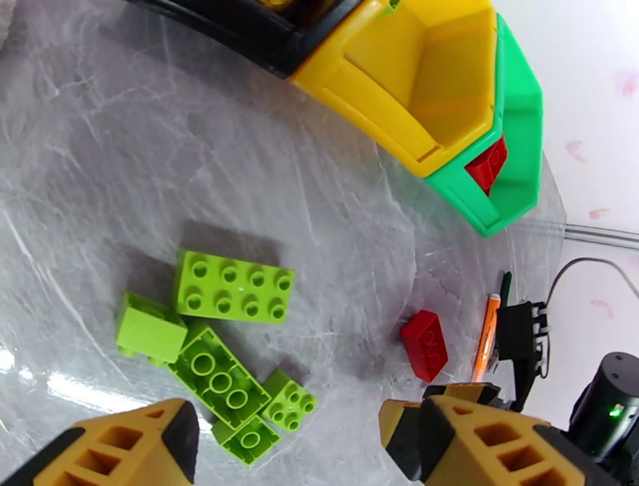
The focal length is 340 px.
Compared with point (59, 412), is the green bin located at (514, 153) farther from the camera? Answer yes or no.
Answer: Yes
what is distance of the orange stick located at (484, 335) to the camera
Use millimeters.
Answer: 373 millimeters
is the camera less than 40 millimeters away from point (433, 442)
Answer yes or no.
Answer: No
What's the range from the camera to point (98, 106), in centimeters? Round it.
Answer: 13 centimeters
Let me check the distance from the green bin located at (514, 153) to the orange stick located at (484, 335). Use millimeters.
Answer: 226 millimeters
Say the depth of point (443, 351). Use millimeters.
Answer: 290 millimeters
